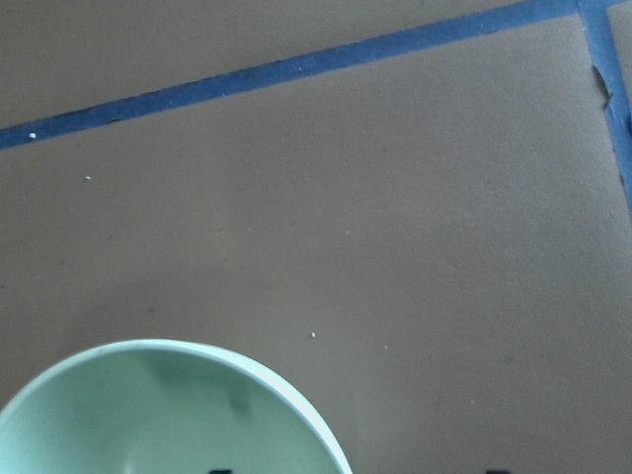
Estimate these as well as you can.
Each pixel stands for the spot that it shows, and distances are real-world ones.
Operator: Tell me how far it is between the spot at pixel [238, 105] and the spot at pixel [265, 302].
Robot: 0.088 m
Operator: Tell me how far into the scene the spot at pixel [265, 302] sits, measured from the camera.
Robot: 0.197 m
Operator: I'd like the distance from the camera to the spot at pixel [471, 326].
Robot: 0.187 m
